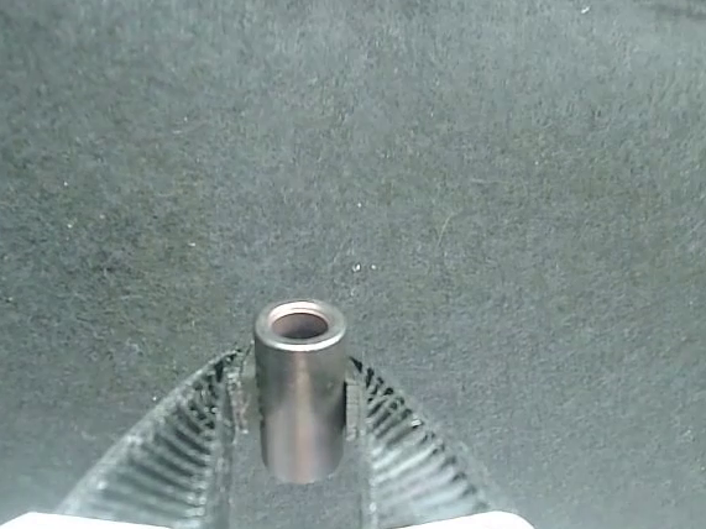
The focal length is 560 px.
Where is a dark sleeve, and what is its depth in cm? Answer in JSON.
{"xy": [301, 397], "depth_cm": 11.3}
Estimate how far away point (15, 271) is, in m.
0.156
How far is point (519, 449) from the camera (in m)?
0.194
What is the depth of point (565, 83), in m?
0.195
